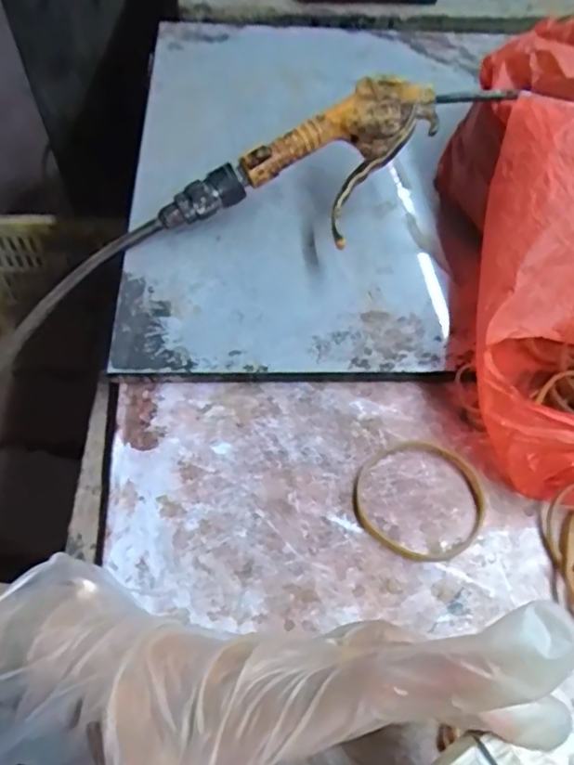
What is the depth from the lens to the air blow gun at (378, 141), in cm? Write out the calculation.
Edge pixels: (157, 217), (517, 91)
True span across the line of sight: about 24.8 cm
Span in pixels = sqrt((517 - 157)^2 + (217 - 91)^2) = 381 px
Focal length: about 600 px
Depth = focal length * true span / span in pixels = 600 * 24.8 / 381 = 39.1 cm
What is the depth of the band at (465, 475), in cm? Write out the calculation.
Edge pixels: (352, 501), (486, 501)
True span across the line of sight: about 7.1 cm
Span in pixels = 486 - 352 = 134 px
Depth = focal length * true span / span in pixels = 600 * 7.1 / 134 = 31.8 cm
